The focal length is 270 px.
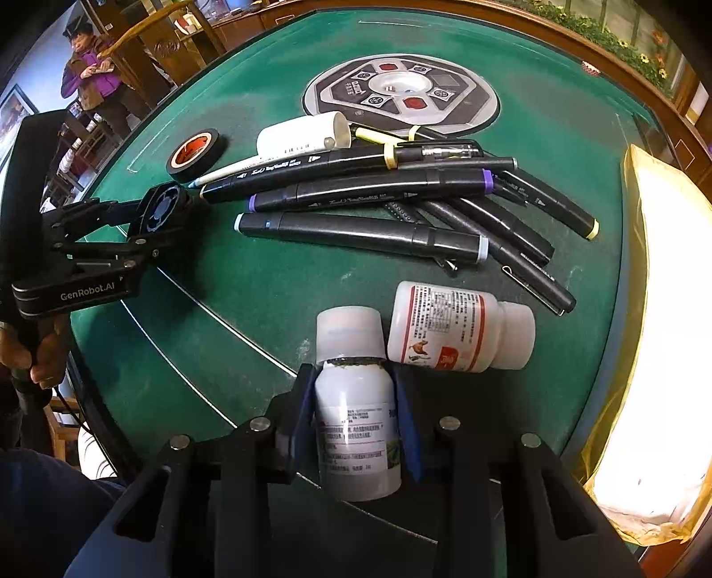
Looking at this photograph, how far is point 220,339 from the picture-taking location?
0.151 metres

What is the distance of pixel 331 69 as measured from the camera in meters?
0.234

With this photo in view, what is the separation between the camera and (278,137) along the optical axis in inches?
5.97

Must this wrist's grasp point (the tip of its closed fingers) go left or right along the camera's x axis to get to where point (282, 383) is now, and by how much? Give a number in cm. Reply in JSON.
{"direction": "left", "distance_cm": 4.0}

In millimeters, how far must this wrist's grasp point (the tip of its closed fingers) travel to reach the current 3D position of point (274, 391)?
48

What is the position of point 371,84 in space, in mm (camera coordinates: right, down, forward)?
(17, -215, 211)

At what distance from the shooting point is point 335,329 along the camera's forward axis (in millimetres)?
109

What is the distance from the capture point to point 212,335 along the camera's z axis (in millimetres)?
153

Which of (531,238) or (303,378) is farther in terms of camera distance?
(531,238)

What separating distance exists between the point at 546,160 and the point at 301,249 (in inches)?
8.06

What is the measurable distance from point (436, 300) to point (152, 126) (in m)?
0.486

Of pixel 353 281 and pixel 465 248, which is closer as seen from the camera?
pixel 465 248

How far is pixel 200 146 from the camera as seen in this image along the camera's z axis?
0.205 meters

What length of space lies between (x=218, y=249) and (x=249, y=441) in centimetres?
14.4

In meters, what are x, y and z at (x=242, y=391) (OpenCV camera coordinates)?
(-0.064, 0.052, 0.141)

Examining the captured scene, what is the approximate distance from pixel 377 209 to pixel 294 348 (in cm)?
9.6

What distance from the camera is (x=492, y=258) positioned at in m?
0.143

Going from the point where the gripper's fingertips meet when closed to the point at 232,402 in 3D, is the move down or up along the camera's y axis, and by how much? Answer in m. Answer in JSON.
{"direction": "down", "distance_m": 0.023}

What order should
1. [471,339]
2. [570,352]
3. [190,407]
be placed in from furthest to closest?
[190,407] > [570,352] > [471,339]

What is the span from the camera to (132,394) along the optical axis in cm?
14.8

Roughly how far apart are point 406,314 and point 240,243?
0.409 ft

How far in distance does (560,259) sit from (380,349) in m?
0.131

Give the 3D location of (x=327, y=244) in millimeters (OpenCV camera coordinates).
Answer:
(-16, -32, 155)

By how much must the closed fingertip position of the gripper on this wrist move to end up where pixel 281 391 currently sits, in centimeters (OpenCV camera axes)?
(-4.1, 1.3, 0.9)

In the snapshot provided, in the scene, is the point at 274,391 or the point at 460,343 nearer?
the point at 460,343

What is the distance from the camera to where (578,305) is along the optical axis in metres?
0.126

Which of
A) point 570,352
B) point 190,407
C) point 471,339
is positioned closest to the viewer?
point 471,339
